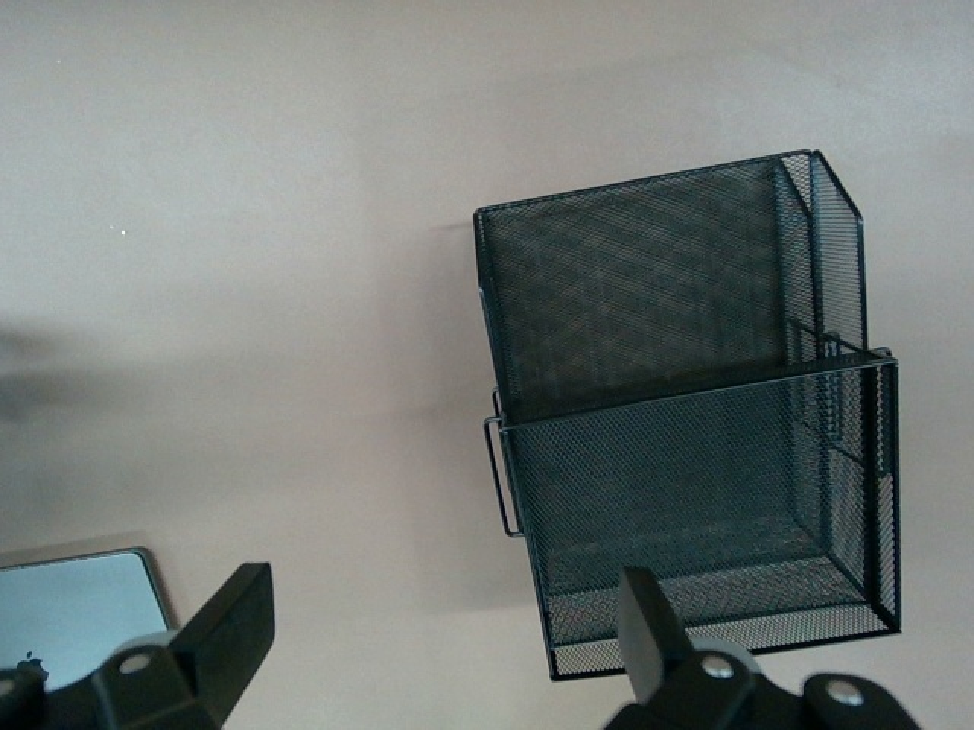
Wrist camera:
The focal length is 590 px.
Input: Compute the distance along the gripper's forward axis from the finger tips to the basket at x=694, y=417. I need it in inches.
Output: Approximately 14.1 inches.
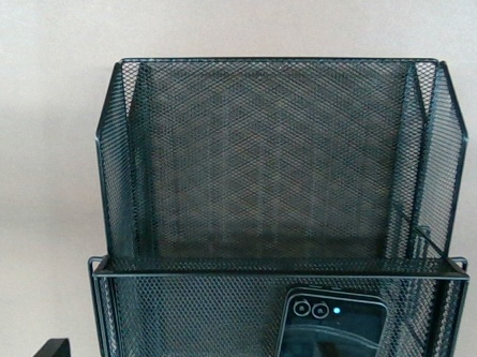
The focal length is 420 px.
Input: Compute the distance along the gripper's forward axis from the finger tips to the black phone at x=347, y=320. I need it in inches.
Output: Approximately 5.0 inches.
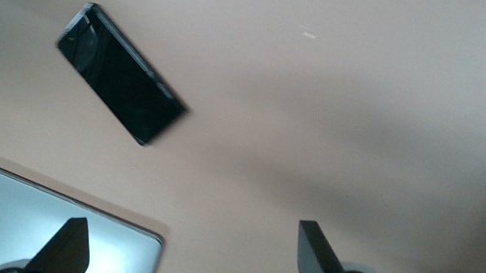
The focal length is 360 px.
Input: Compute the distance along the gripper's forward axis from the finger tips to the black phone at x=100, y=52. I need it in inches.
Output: Approximately 9.8 inches.
